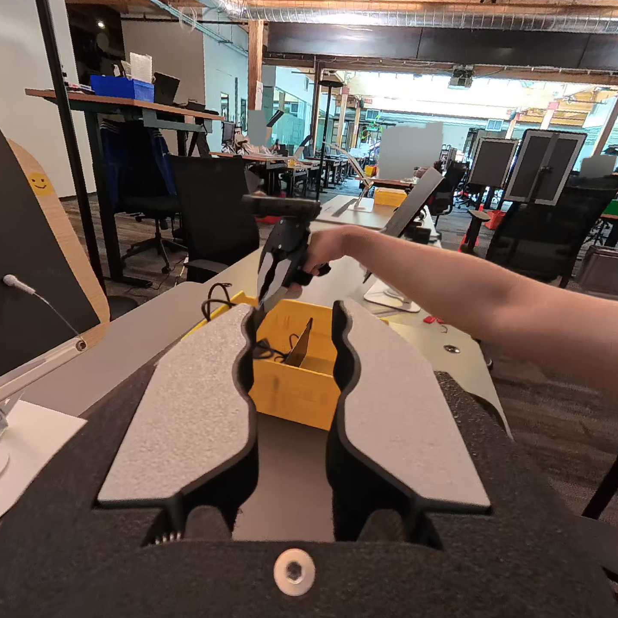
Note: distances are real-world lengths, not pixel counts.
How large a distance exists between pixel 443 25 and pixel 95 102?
16.358 ft

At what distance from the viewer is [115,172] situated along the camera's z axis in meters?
2.68

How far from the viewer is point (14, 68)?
4136 mm

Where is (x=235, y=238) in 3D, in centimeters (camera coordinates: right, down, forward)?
(-35.7, -33.4, 170.0)

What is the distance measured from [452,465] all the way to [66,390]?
59.5 centimetres

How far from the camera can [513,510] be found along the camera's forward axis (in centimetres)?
6.1

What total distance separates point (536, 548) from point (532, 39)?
689.6 cm

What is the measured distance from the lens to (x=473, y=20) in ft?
16.10

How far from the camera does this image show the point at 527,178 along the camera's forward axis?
5.733ft

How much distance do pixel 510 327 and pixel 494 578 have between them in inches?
17.90

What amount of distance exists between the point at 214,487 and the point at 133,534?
15 mm

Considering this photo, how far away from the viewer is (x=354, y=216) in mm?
2212

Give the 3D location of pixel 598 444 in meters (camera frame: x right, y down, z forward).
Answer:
(1.311, 0.622, 1.580)

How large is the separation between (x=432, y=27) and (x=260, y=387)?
21.677 feet

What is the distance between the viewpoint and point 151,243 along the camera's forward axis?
10.176 ft

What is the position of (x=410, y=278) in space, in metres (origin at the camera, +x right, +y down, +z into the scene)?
(0.147, -0.042, 0.514)

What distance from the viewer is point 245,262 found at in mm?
1252

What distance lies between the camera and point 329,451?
8.6 cm
